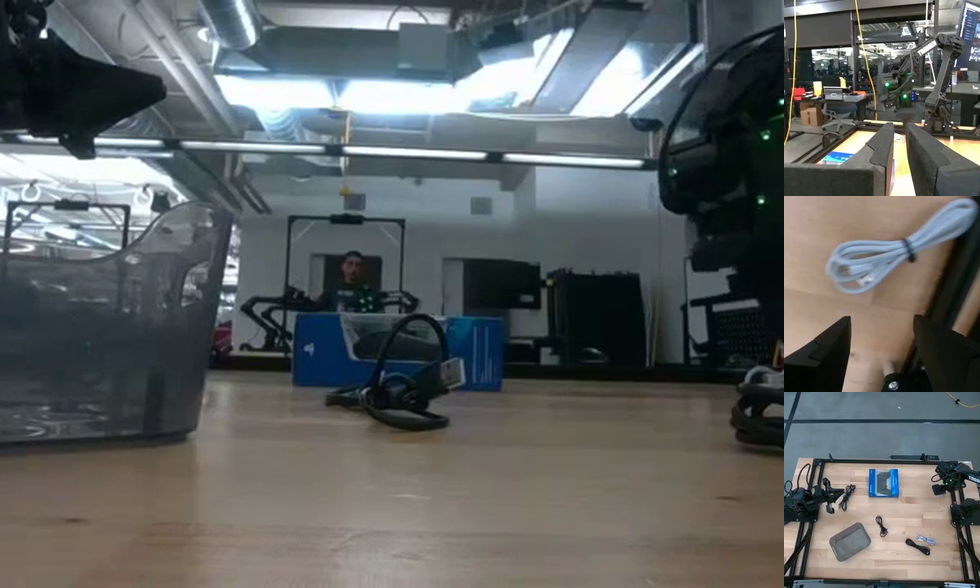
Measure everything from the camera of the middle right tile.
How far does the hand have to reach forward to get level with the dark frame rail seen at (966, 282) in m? 0.047
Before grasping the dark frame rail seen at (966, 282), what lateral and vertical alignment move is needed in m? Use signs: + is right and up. 0.073, 0.012
